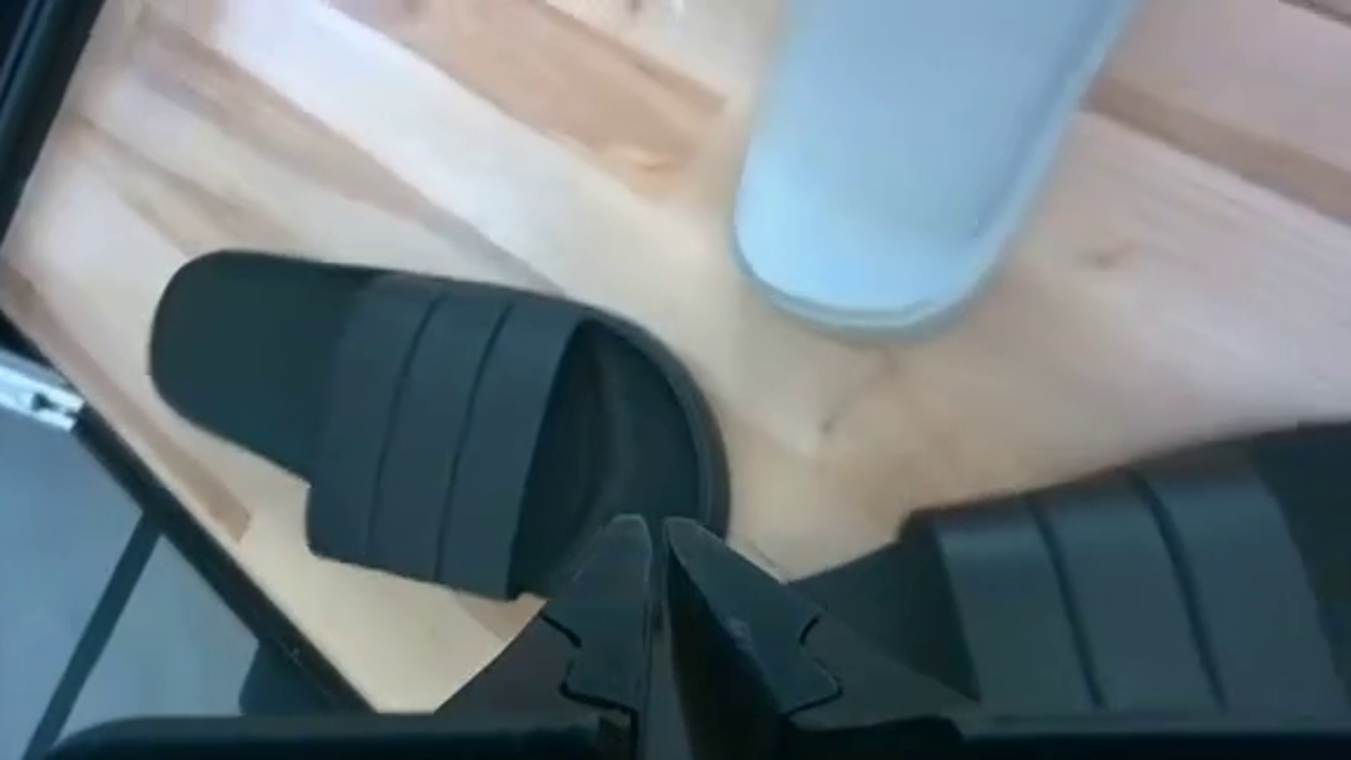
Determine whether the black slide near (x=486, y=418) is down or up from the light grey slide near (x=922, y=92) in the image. Down
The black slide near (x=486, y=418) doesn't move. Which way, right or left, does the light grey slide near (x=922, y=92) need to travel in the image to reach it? Left
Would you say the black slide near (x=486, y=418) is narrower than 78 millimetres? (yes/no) No
